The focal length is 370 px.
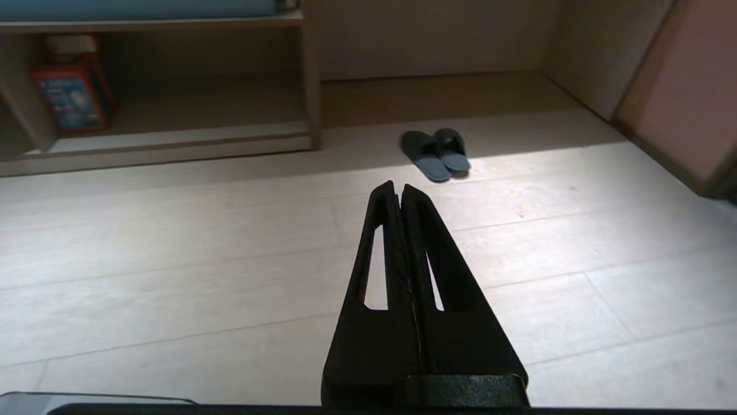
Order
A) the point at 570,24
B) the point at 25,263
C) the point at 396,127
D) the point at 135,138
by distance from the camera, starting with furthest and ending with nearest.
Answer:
1. the point at 570,24
2. the point at 396,127
3. the point at 135,138
4. the point at 25,263

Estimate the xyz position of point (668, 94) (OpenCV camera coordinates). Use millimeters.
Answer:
(990, -379, 1233)

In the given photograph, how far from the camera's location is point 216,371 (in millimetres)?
726

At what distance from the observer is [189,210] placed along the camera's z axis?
1047 millimetres

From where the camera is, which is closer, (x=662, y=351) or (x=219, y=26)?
(x=662, y=351)

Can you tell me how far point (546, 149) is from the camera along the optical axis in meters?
1.347

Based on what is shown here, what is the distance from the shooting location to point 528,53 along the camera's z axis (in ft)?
5.831

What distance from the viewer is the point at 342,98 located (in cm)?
155.5

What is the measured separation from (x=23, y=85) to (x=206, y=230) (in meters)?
0.659

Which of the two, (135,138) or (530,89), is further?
(530,89)

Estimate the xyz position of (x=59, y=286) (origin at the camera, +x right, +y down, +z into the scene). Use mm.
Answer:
(-714, 180, 845)

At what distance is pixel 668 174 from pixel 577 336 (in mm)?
811

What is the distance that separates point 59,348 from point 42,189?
57.9 centimetres

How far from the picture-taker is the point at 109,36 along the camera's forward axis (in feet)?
4.343

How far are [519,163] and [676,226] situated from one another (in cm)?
47.4

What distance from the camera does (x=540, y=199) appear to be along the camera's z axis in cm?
114.7

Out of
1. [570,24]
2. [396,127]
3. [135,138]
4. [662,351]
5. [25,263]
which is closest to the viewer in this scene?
[662,351]

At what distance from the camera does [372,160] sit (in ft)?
4.135

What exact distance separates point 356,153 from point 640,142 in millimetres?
1047

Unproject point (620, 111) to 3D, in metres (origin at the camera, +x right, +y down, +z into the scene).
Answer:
(0.960, -0.371, 1.424)

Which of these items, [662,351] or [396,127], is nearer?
[662,351]

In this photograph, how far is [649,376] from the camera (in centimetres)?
74.0

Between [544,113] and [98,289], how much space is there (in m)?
1.618
